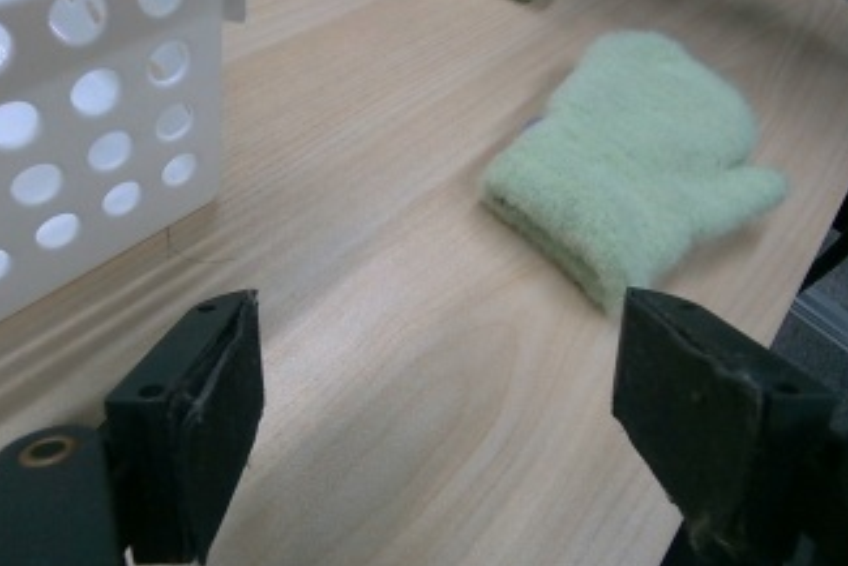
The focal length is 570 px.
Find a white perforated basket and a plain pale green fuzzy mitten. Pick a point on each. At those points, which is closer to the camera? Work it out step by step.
White perforated basket: pixel (45, 69), depth ≈ 9.0 cm
Plain pale green fuzzy mitten: pixel (622, 183), depth ≈ 16.6 cm
Depths: 9.0 < 16.6
Closer to the camera: white perforated basket
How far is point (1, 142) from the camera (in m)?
0.09
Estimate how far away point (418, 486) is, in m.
0.13
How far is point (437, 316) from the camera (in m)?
0.15
